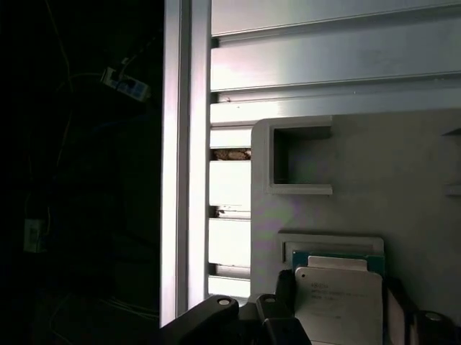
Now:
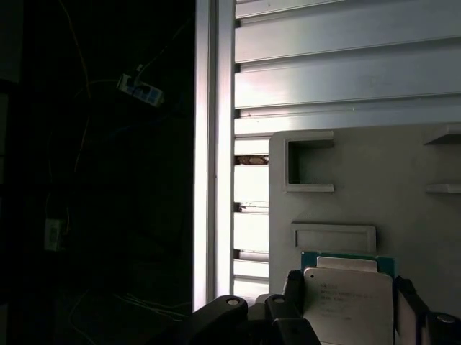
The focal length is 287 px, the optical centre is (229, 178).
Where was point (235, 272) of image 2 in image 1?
[210, 291]
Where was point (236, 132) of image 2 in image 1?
[212, 120]
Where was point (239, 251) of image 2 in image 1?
[216, 265]
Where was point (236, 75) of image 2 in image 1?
[213, 51]
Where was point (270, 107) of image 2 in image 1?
[254, 90]
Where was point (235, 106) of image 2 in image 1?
[212, 89]
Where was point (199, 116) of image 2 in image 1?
[167, 101]
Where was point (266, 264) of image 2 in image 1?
[248, 281]
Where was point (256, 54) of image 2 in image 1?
[237, 26]
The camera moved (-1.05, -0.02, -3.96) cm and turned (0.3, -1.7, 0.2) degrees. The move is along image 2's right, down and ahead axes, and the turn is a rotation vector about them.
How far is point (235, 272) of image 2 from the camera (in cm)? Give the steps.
Same point in image 1: (210, 291)
Lens distortion: small
Without the rotation = (210, 291) rotated by (-0.3, 1.7, -0.2) degrees = (219, 293)
Parallax in y = 293 - 272 = 21 px
Pixels from centre = 293 - 178 = 115 px
Depth = (focal length * move down - pixels from centre * move ahead) / parallax = (287 * (-0.02) - 115 * (-3.96)) / 21 = (-5.74 - (-455.4)) / 21 = 449.66 / 21 = 21.4 cm
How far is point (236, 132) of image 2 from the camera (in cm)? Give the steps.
Same point in image 1: (212, 120)
Lens distortion: small
Without the rotation = (212, 120) rotated by (-0.3, 1.7, -0.2) degrees = (220, 122)
Parallax in x = 220 - 236 = -16 px
Pixels from centre = 220 - 229 = -9 px
Depth = (focal length * move right - pixels from centre * move ahead) / parallax = (287 * (-1.05) - (-9) * (-3.96)) / (-16) = (-301.35 - 35.64) / (-16) = -336.99 / (-16) = 21.1 cm
